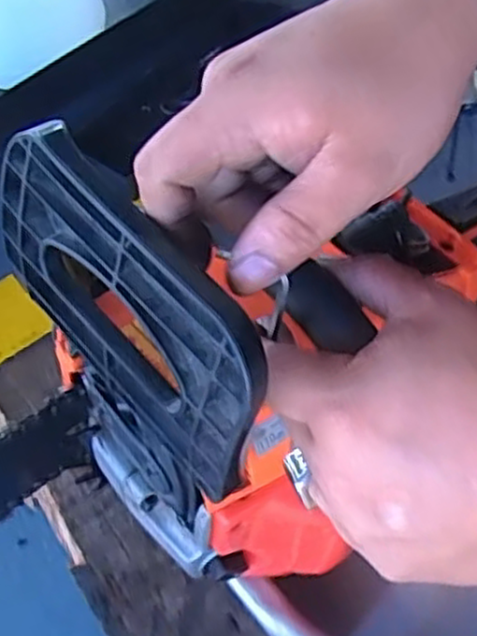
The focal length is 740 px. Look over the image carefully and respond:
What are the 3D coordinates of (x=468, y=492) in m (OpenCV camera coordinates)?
(0.074, 0.055, 0.244)

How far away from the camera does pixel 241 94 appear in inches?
9.30

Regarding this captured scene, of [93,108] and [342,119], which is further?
[93,108]

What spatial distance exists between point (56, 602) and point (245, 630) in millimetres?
139

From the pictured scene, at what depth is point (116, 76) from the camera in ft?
2.243

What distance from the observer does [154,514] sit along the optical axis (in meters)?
0.419

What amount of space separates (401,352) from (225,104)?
0.334 ft

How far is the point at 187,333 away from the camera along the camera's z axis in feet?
0.834

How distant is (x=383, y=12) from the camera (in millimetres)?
243

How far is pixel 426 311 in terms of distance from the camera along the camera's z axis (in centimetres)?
26.1

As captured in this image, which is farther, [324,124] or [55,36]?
[55,36]

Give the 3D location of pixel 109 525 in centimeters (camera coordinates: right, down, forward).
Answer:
(-8.3, 13.3, 49.1)

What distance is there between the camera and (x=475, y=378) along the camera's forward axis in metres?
0.244

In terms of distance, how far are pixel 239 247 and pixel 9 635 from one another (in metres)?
0.377

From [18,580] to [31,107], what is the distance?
0.384m

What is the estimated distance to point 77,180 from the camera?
0.268m

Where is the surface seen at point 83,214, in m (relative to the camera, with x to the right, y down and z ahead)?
(-0.058, -0.039, 0.275)

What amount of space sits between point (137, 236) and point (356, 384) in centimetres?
9.0

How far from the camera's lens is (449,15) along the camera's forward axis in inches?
9.45

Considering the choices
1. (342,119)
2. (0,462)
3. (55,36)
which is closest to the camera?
(342,119)

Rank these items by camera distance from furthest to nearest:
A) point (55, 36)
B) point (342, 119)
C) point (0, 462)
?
point (55, 36) → point (0, 462) → point (342, 119)

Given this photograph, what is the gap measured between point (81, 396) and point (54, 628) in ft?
0.600
